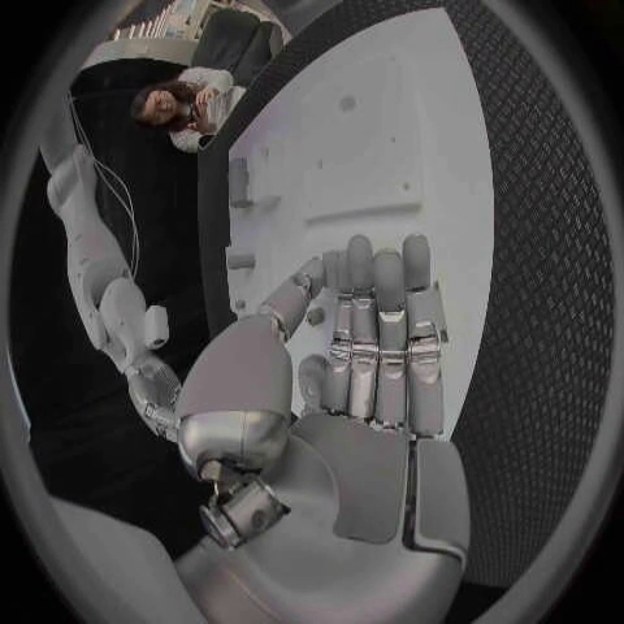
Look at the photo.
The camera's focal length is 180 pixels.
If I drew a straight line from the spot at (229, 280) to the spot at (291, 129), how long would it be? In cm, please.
22.1 cm
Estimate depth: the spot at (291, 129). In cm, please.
16.1 cm
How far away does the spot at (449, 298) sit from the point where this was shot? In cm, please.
10.2 cm
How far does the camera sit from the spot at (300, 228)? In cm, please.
17.9 cm
